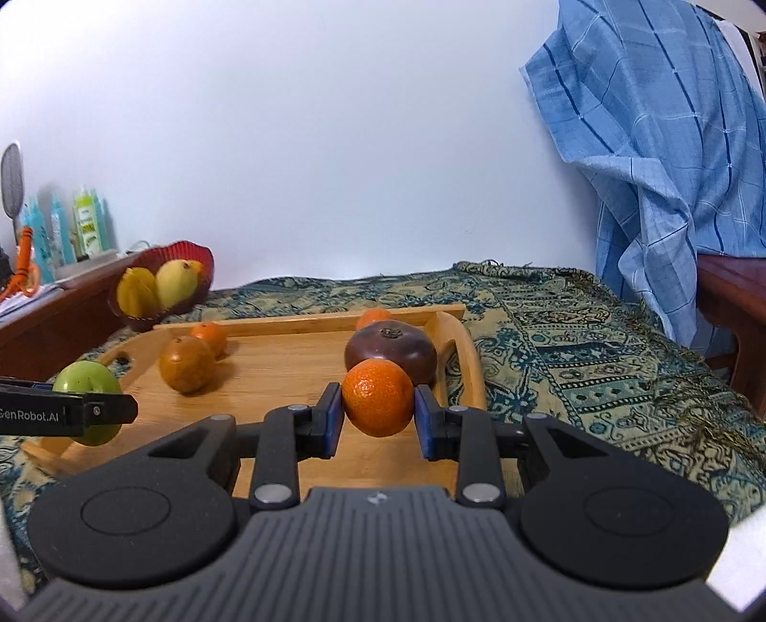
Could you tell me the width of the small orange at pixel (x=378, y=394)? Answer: 1.0 in
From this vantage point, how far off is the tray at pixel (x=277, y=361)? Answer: 12.5 in
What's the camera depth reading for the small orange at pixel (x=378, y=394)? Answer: 4.9 in
